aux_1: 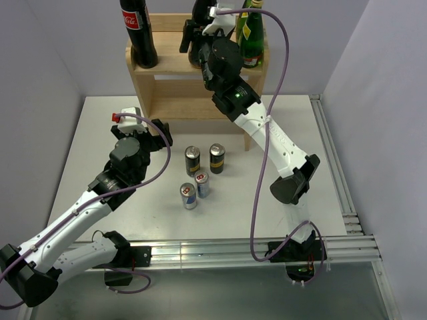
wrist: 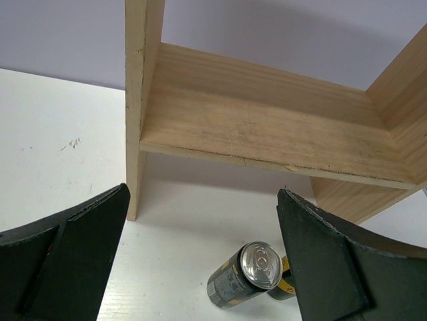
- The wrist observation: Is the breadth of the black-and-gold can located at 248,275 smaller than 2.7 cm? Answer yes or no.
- no
